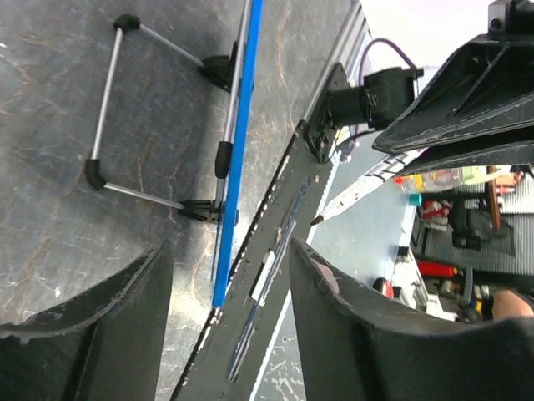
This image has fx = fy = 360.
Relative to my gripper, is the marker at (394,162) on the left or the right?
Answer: right
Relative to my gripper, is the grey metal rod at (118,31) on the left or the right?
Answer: left
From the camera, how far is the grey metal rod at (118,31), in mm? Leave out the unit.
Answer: 312
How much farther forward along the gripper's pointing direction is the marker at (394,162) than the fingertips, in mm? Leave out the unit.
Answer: 55
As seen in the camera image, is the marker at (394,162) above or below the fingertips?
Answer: above
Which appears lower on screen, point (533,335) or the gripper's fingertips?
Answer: point (533,335)
